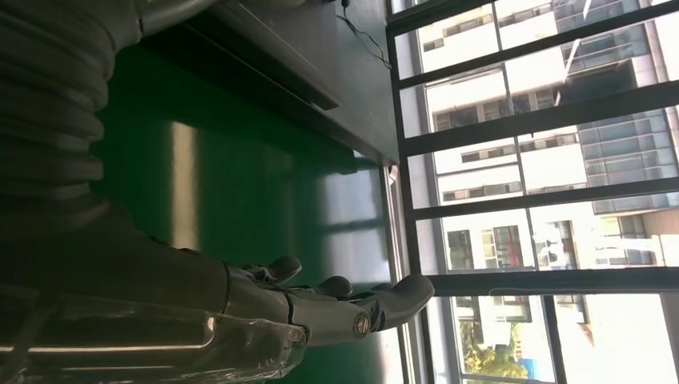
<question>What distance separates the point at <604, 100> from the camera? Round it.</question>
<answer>203 cm</answer>
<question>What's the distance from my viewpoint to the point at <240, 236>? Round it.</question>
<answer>37 cm</answer>
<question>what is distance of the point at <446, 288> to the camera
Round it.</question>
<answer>239 cm</answer>
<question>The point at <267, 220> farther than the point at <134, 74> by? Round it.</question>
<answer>12 cm</answer>
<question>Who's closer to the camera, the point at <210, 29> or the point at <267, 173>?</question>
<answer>the point at <210, 29></answer>
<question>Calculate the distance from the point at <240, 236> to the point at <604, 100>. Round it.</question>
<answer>245 cm</answer>
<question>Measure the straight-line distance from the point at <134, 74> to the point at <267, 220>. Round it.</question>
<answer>20 cm</answer>
